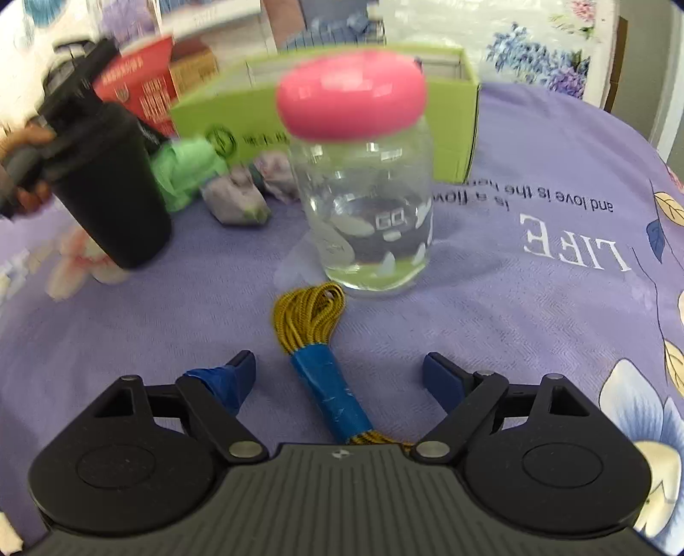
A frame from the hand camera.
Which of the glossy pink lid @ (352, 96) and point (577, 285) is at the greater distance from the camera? Point (577, 285).
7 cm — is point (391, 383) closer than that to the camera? No.
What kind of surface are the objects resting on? They are on a table covered with a purple cloth printed with flowers and words.
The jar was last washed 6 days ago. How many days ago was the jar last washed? The jar was last washed 6 days ago.
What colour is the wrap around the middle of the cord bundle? Blue
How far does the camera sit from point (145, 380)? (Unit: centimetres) About 15.7 cm.
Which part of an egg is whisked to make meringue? The egg white
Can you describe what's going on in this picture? A black gripper reaches over a cloth-covered table towards a bundle of yellow cord with a blue wrap around it. Behind the bundle are a clear jar with a pink top, some crumpled pieces of material, a black cylindrical object and a green box. A red box and floral patterns can be seen further back.
